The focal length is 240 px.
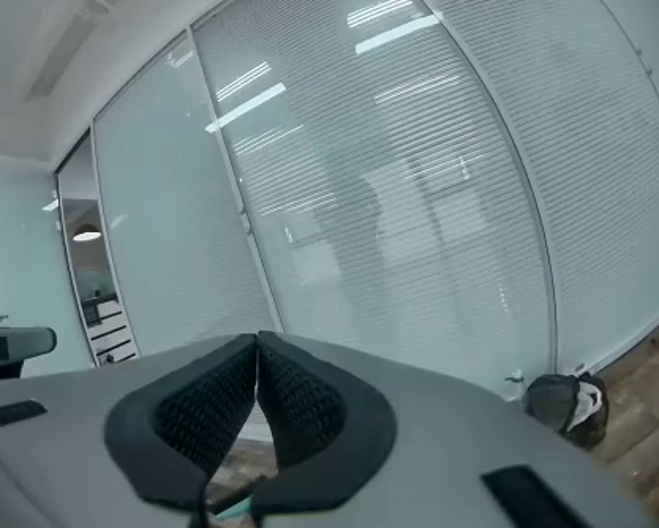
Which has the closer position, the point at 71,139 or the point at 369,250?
the point at 369,250

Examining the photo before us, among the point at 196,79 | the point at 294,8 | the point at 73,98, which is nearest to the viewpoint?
the point at 294,8

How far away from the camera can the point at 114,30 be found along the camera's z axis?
798mm

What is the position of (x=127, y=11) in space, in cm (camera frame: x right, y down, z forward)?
(-144.3, -194.6, 75.2)

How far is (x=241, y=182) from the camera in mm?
925

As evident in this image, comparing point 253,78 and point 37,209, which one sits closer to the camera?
point 253,78

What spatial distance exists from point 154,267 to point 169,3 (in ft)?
5.762

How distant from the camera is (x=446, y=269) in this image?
0.880 m

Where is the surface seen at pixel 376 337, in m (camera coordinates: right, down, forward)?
(0.190, 0.288, 0.974)

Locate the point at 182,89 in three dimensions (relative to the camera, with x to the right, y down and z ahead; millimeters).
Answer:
(-722, -901, 862)

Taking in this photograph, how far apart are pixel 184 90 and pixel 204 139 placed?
346 millimetres

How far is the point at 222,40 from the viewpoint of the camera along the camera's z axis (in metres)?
0.784

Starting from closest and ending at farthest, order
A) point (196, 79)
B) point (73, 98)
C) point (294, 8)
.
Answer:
point (294, 8) < point (196, 79) < point (73, 98)

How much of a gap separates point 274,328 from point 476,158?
1.024 m

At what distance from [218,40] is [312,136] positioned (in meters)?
0.776

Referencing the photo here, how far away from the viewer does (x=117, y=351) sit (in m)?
1.779

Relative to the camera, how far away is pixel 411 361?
98.0 centimetres

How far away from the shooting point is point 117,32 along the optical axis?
800mm

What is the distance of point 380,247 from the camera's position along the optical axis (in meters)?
0.900

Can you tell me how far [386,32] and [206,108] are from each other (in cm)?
87.9

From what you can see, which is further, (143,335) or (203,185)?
(143,335)

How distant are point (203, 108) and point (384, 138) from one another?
2.803 ft

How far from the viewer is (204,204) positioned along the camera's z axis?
38.14 inches
